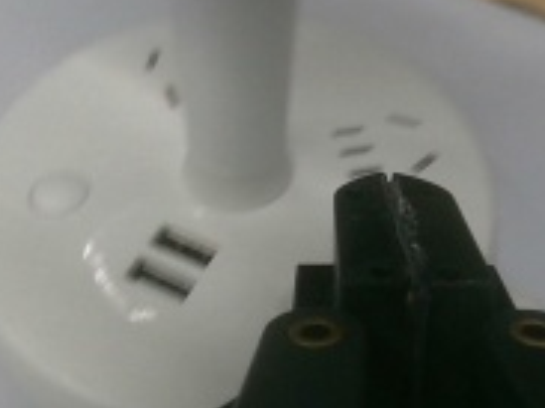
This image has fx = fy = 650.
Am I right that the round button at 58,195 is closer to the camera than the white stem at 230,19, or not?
no

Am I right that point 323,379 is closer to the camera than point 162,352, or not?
yes

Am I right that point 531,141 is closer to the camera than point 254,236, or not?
no

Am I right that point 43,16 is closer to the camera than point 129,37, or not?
no

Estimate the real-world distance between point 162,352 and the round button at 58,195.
around 4.4cm

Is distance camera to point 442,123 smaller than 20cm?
yes

